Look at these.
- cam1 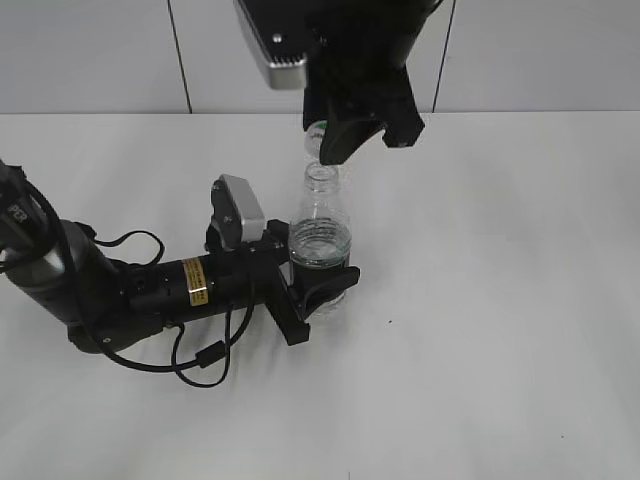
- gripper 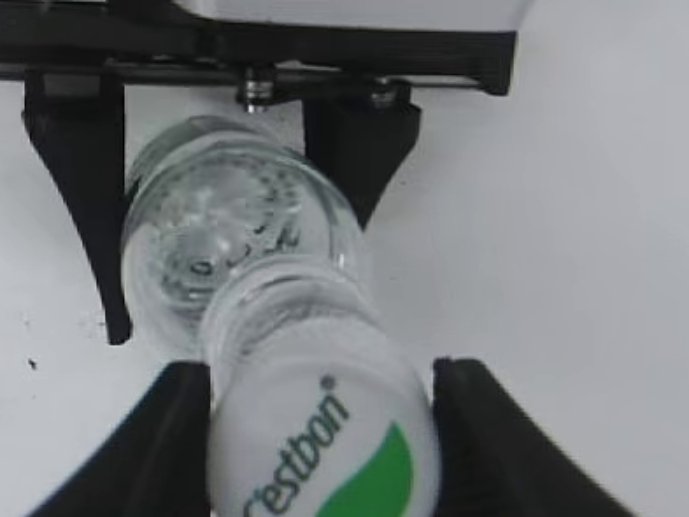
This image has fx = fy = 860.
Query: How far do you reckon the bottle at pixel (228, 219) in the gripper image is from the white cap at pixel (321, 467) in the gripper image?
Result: About 0.102 m
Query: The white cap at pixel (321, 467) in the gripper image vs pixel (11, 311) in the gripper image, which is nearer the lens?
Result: The white cap at pixel (321, 467) in the gripper image
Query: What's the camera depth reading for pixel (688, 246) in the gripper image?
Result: About 0.358 m
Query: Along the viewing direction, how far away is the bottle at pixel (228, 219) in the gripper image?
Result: About 0.197 m
